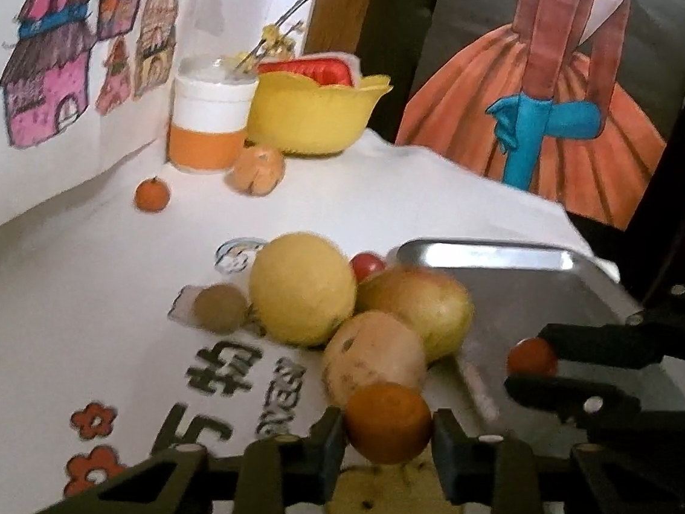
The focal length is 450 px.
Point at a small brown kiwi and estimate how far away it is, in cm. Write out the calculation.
Pixel: (220, 308)
Edge pixels: (220, 283), (220, 333)
Size in pixels = 333 - 283 = 50 px
Physical size ~ 2.6 cm
Depth = focal length * physical size / size in pixels = 450 * 2.6 / 50 = 23.4 cm
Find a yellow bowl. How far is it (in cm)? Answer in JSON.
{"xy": [301, 117], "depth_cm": 43.6}
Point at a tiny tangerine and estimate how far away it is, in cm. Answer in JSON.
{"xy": [153, 191], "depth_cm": 30.4}
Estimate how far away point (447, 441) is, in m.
0.114
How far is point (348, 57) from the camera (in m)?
0.432
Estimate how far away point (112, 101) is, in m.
0.254
